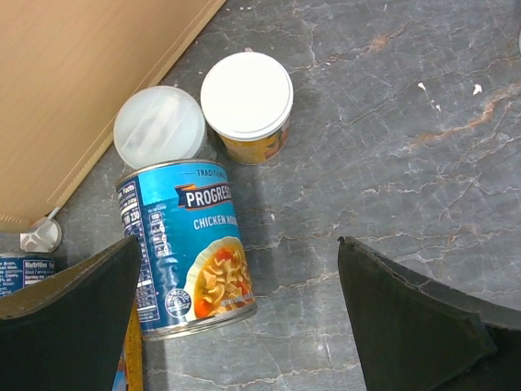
Would cropping away the left half of the photo leave the blue soup can at 175,203 in it?
A. yes B. no
B
Of the two sideways gaps around the blue soup can at 175,203, is the gap to the left border the larger one?
A. no B. yes
A
Would the blue soup can at 175,203 have a smaller row number than the white-lidded can at 247,89 in an image array where row 0 is the top?
A. no B. yes
A
In a top-to-bottom list of what's in the photo, would the blue soup can at 175,203 be placed ahead of the white-lidded can at 247,89?
A. no B. yes
A
